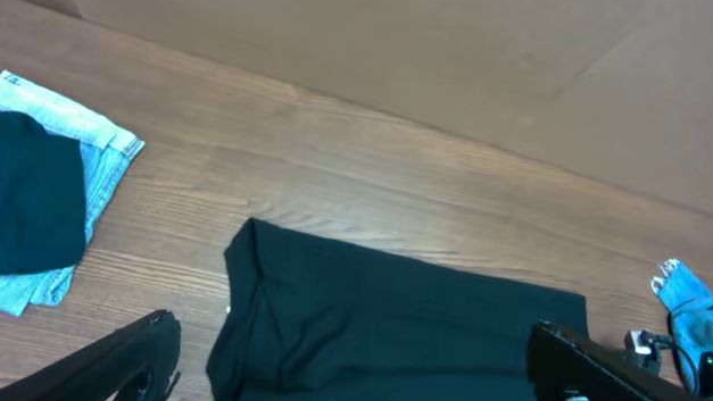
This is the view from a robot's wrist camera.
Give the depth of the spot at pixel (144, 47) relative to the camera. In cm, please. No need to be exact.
65 centimetres

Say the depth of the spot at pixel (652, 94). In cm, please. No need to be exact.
62 centimetres

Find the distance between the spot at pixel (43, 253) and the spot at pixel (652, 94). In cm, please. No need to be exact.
93 centimetres

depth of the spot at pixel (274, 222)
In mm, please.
590 millimetres

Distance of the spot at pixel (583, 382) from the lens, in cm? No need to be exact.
7 centimetres

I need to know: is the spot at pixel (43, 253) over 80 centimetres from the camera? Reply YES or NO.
NO

